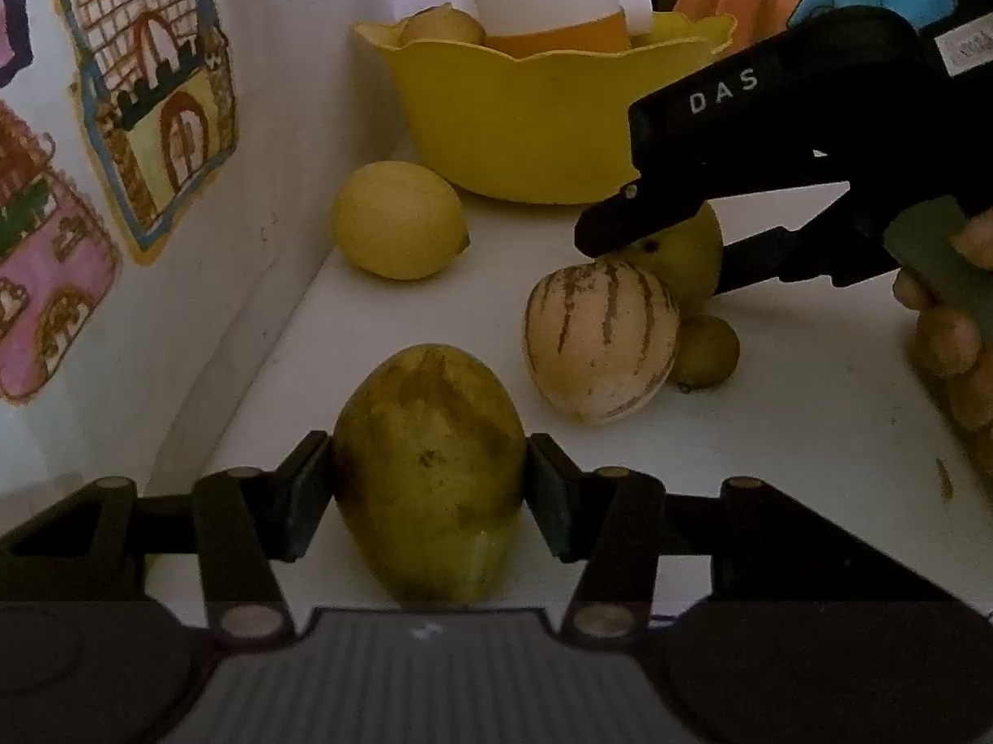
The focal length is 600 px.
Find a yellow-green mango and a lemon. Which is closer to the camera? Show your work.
Yellow-green mango: at (429, 469), depth ≈ 12.2 cm
Lemon: at (399, 222), depth ≈ 25.2 cm
Depths: 12.2 < 25.2
Closer: yellow-green mango
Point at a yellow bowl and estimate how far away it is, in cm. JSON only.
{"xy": [528, 121], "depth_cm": 26.9}
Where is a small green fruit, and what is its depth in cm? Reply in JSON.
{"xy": [707, 352], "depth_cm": 19.1}
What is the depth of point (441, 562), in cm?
12.1
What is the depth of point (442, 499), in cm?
12.1
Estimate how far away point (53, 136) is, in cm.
11.1
